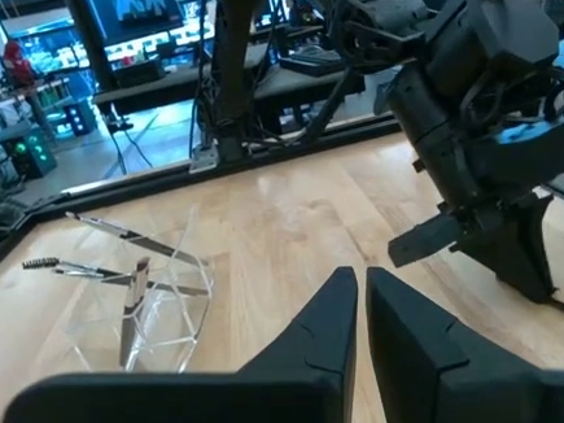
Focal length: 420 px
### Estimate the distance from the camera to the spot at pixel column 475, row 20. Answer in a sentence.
From the lens, the spot at pixel column 475, row 20 is about 24.3 cm away.

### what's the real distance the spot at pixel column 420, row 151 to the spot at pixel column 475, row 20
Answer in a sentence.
distance from the spot at pixel column 420, row 151 to the spot at pixel column 475, row 20 is roughly 9.2 cm

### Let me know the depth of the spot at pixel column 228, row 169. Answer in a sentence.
Measured from the camera, the spot at pixel column 228, row 169 is 78.5 cm away.

